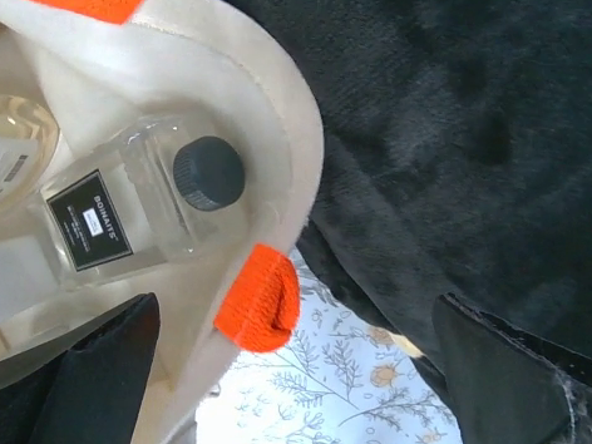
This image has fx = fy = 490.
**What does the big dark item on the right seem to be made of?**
Soft, plush fabric

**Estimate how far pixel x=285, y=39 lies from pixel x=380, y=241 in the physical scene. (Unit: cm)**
9.7

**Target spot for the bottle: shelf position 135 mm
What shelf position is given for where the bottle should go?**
The bottle should go at shelf position 135 mm.

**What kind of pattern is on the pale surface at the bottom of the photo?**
It has a botanical print of thin grey branches with leaves and a few tan flowers.

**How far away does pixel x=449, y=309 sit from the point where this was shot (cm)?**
13.3

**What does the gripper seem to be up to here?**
It seems to be handling items in or around a pale container that holds bottles.

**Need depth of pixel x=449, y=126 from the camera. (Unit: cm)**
17.1

